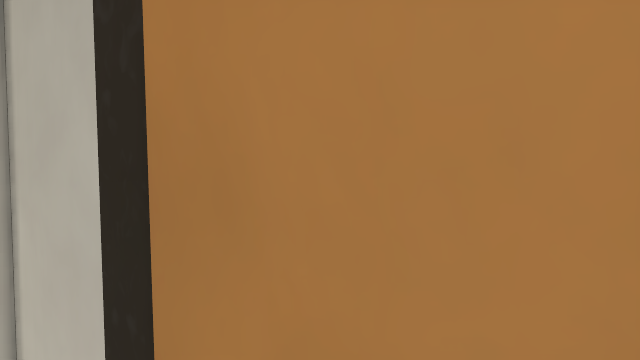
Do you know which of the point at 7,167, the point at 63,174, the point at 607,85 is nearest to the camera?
the point at 607,85

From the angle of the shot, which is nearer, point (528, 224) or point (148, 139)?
point (528, 224)

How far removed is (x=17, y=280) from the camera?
71.1cm

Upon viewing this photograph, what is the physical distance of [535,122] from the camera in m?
0.13

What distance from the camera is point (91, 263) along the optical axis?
1.610 feet

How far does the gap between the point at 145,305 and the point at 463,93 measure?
0.28 m

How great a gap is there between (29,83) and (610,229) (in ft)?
2.48

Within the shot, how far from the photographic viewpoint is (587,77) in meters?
0.12

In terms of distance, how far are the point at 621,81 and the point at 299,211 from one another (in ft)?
0.42

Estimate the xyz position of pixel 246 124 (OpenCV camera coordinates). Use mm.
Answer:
(-39, -29, 218)

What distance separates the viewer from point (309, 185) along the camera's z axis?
7.45 inches

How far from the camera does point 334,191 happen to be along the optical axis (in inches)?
7.08

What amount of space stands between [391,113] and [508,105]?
4.3 cm

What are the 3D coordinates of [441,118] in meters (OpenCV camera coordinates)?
(0.043, -0.022, 0.147)

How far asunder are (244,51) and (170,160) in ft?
0.31

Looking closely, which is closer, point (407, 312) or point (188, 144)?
point (407, 312)

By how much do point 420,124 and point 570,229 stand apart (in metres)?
0.06

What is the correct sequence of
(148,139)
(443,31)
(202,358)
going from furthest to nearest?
1. (148,139)
2. (202,358)
3. (443,31)

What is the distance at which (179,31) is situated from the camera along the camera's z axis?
258 mm

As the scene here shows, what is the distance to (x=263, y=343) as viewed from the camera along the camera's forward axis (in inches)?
8.41

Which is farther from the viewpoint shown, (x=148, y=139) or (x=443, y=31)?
(x=148, y=139)

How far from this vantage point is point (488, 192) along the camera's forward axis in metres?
0.14

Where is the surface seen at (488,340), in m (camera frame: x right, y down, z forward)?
(0.056, 0.054, 0.138)
